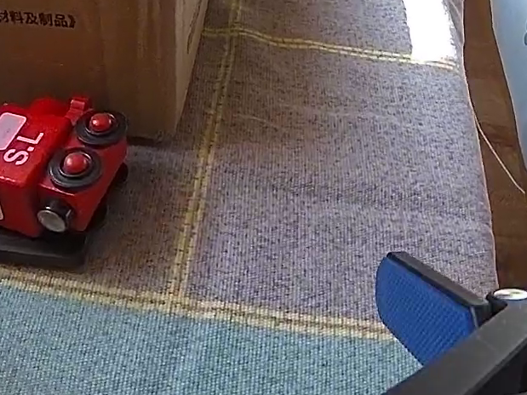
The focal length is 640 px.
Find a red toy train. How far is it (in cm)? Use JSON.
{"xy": [37, 173], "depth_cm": 20.7}
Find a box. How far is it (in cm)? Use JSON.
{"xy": [99, 23], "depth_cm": 22.2}
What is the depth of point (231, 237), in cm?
23.4
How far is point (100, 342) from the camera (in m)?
0.203
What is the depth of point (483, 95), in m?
1.014
